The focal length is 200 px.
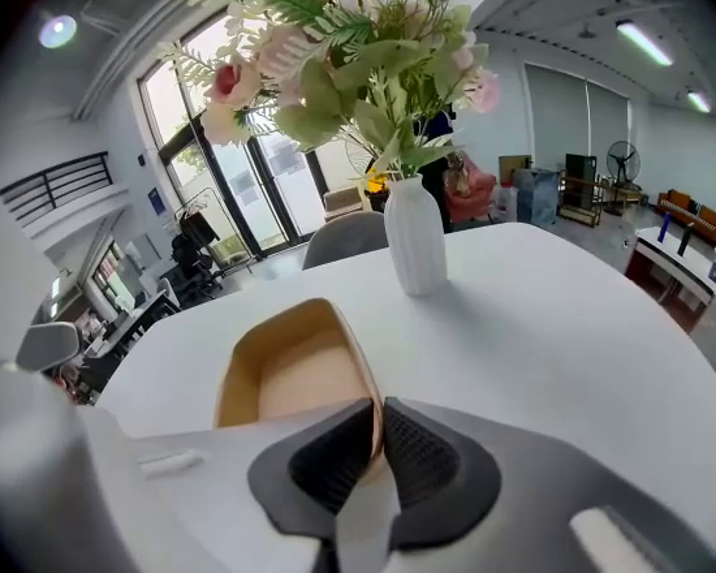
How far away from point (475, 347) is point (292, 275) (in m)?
0.363

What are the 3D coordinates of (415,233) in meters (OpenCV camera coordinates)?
(0.054, -0.051, 0.178)

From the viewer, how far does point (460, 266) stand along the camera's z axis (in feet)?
0.814

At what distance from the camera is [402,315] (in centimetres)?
20.9

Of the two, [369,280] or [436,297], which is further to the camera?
[369,280]

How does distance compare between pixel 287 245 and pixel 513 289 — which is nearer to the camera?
pixel 513 289

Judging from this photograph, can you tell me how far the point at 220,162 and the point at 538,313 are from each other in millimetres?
4111

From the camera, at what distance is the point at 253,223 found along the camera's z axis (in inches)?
129.74

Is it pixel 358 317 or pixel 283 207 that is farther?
pixel 283 207

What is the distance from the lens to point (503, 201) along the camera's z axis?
199.6cm

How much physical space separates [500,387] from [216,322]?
1.543 feet

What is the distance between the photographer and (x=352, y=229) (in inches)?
22.64

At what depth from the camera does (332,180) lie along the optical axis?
2.890 metres

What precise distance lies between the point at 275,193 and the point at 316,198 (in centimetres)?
69.7

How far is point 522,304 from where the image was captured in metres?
0.162

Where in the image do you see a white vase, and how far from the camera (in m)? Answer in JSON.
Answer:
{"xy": [414, 248], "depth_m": 0.186}

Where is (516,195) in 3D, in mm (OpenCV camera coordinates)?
(1949, -1184, 1915)

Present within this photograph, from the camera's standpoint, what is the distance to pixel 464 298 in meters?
0.197
